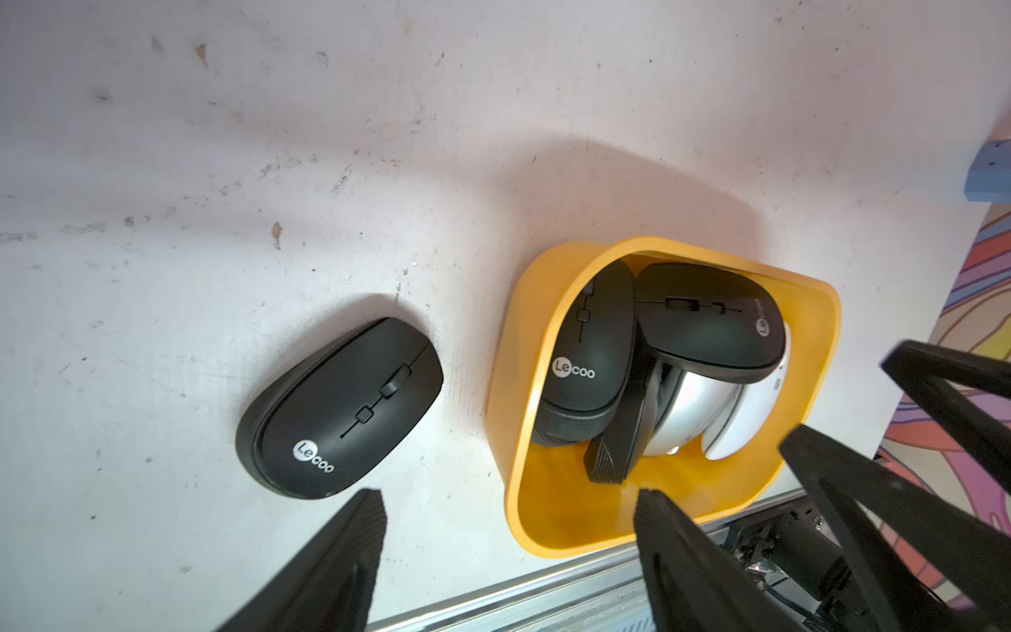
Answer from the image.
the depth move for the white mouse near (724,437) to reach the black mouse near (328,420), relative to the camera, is closer
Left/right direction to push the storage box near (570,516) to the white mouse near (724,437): right.
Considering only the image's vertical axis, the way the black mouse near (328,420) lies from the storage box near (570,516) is up.
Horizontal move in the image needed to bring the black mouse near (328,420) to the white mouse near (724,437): right.
